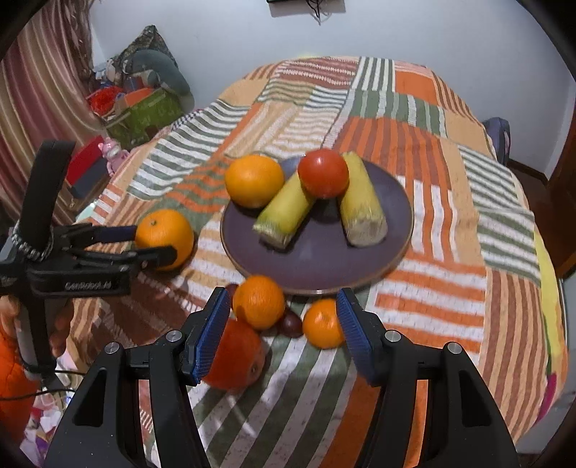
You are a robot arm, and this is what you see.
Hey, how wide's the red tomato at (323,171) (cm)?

I'd put it at 4.3 cm.

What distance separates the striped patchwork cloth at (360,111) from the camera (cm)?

Its depth is about 36.7 cm.

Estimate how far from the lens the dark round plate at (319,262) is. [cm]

Somewhere near 18.9 cm.

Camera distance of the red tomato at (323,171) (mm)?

It's 179 mm away.

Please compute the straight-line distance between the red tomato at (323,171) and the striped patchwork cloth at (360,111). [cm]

approx 29.5 cm

